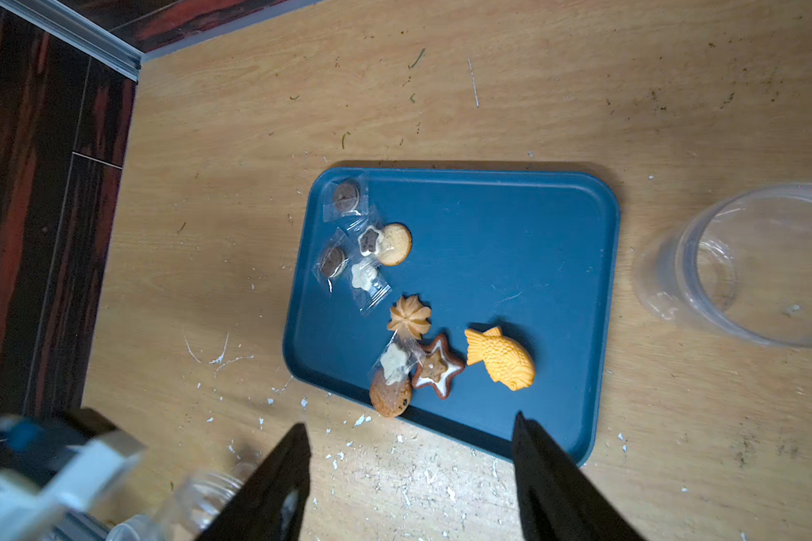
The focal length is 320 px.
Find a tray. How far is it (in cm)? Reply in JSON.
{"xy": [514, 250], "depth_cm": 28.1}
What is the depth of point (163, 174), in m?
0.52
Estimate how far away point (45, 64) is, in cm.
53.3
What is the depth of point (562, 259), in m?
0.26
